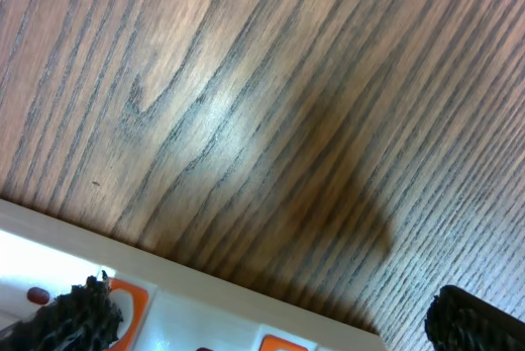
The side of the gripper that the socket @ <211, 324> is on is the left.
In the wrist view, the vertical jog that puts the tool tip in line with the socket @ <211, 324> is 0.5 inches down.
